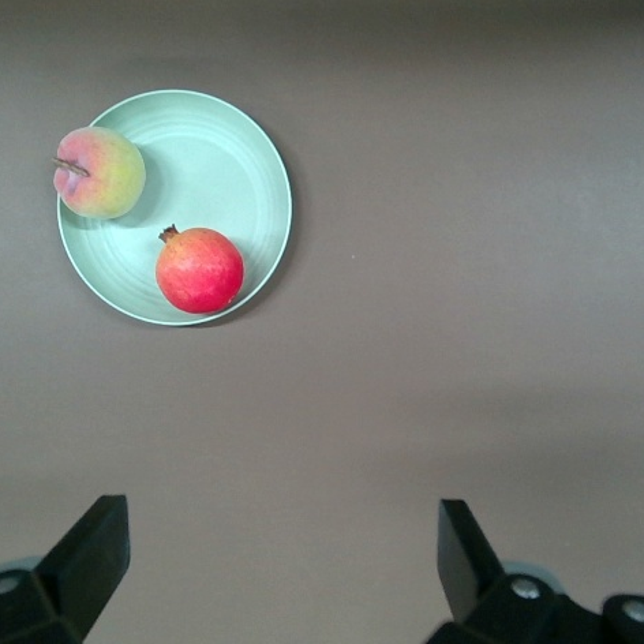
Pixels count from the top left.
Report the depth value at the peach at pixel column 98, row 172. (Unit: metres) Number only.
0.462

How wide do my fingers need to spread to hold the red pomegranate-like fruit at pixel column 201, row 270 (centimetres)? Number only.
7.8

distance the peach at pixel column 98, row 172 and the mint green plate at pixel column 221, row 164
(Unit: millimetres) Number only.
121

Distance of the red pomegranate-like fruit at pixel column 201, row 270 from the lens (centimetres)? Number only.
47.1

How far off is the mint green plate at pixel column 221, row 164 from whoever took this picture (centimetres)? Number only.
53.3

